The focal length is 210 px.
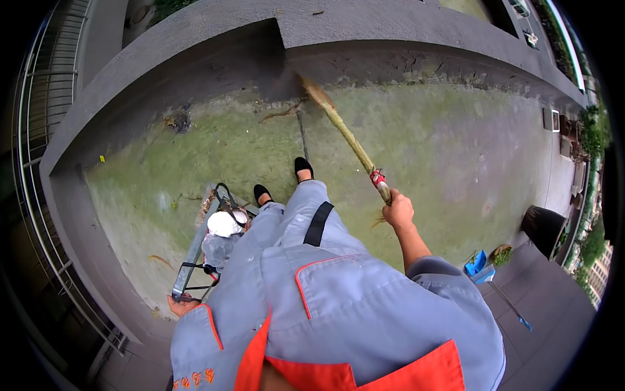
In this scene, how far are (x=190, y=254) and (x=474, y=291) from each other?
2.326 feet

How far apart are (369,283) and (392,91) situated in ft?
3.76

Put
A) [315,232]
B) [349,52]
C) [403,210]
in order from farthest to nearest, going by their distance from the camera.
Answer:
[349,52] → [403,210] → [315,232]

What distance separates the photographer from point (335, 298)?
0.598ft

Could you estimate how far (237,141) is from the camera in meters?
1.09

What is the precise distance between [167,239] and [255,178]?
89.3cm

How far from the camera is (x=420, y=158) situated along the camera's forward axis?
114.9 cm

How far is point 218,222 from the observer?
0.59 meters

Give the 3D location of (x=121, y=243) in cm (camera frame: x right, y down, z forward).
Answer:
(-186.5, 48.3, 131.6)

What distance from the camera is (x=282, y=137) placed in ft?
3.59

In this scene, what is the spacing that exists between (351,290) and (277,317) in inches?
3.07

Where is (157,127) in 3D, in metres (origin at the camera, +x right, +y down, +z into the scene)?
(-1.043, -0.460, 1.037)

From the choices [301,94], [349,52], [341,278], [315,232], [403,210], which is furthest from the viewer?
[301,94]

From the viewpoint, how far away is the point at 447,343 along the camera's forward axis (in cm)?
9.9

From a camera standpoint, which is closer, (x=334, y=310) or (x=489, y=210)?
(x=334, y=310)

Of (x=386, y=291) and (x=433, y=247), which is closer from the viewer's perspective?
(x=386, y=291)

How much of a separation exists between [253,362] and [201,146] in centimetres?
123.5

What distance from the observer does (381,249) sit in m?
1.27

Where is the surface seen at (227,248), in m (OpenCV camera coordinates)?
(-0.266, 0.169, 0.594)

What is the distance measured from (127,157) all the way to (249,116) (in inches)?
42.64

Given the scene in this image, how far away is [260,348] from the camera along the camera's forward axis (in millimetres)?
136

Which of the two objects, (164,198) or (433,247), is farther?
(433,247)

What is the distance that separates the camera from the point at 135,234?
127.4 cm
